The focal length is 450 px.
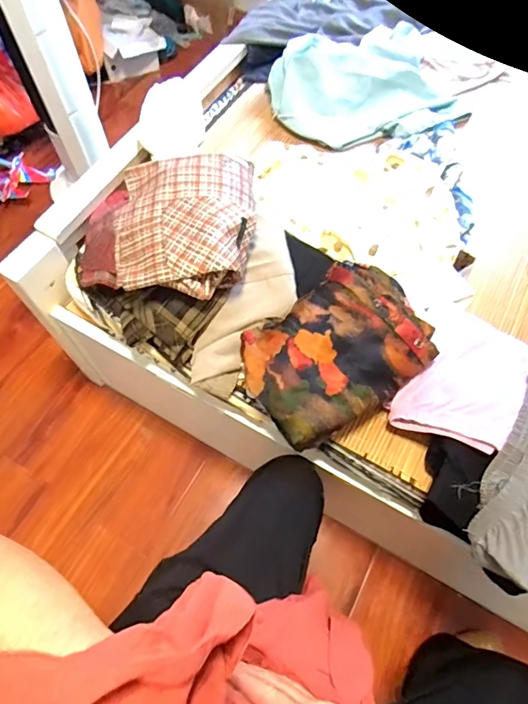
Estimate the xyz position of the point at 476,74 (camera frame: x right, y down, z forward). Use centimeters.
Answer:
(52.6, -68.7, 111.1)

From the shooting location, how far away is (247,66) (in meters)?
1.064

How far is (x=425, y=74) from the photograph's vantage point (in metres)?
1.086

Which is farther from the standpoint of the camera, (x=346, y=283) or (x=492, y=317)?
(x=492, y=317)

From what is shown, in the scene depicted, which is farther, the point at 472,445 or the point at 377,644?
the point at 377,644

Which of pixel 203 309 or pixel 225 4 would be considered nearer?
pixel 203 309

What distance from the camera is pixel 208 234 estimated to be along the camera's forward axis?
686 mm

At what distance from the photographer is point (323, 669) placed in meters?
0.429

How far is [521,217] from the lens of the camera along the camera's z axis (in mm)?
906

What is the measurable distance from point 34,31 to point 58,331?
0.699m

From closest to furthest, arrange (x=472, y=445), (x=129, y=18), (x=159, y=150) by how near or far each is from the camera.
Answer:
(x=472, y=445) → (x=159, y=150) → (x=129, y=18)

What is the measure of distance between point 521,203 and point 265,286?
58.9cm

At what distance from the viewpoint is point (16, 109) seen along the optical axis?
138.8cm

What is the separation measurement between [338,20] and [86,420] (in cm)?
120.6

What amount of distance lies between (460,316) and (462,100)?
0.652 metres

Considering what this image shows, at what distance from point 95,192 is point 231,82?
0.481 meters

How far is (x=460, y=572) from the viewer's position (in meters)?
0.968

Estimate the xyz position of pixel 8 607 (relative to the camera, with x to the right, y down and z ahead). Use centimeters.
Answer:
(-14.2, 14.2, 25.0)

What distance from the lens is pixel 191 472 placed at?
108.7cm

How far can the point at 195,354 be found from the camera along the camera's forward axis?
748mm

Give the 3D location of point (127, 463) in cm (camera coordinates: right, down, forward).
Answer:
(-33.1, 26.9, 108.6)

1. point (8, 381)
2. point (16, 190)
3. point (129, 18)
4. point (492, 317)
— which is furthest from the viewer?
point (129, 18)

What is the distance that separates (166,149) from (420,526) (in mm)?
1023
